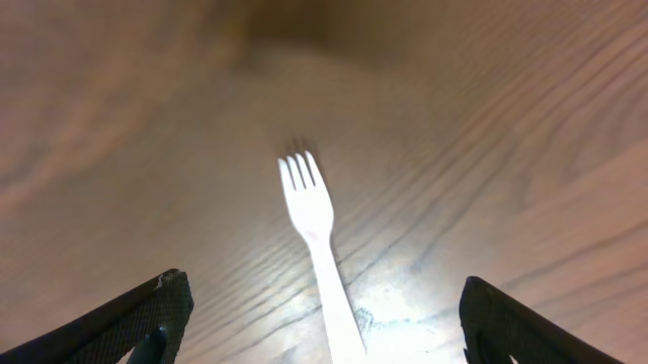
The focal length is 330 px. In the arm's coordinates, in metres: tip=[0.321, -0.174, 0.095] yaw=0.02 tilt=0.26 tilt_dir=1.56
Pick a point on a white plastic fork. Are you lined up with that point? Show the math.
White plastic fork: pixel (309, 203)
Where the gripper would land: (320, 208)
Offset right in the image ≈ -0.007 m
Offset up in the image ≈ 0.002 m
Image right, in the arm's axes = (cos(yaw), sin(yaw)) = (cos(0.02), sin(0.02)) = (1.000, 0.020)
Image up, in the arm's axes = (-sin(yaw), cos(yaw)) = (-0.020, 1.000)
Move = offset right · image right + offset up · image up = -0.007 · (1.000, 0.020) + 0.002 · (-0.020, 1.000) = (-0.007, 0.002) m
Goal = tip + move = (0.321, -0.174) + (-0.007, 0.002) = (0.314, -0.172) m
Length of the move = √((-0.007)² + 0.002²) = 0.007 m
Lined up (within 0.02 m)? 0.007 < 0.02, so yes
